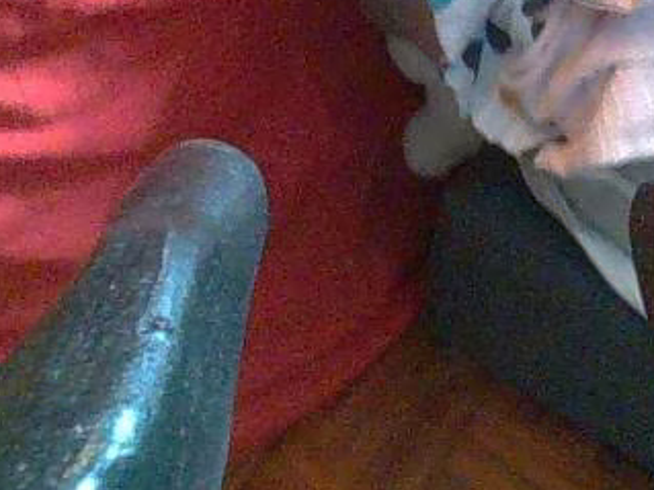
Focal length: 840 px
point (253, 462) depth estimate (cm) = 70.9
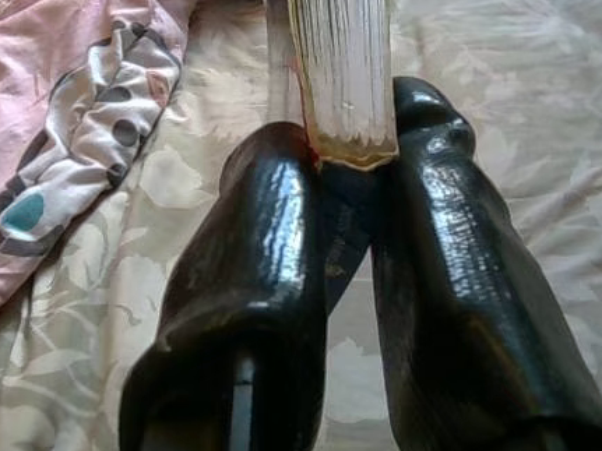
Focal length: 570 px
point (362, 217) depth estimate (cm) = 8.0
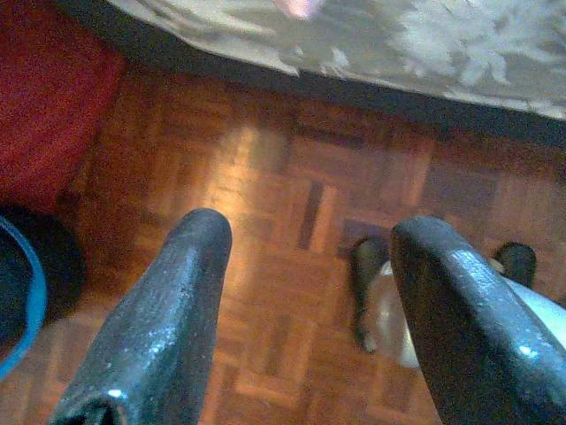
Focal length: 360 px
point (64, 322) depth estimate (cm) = 73.1
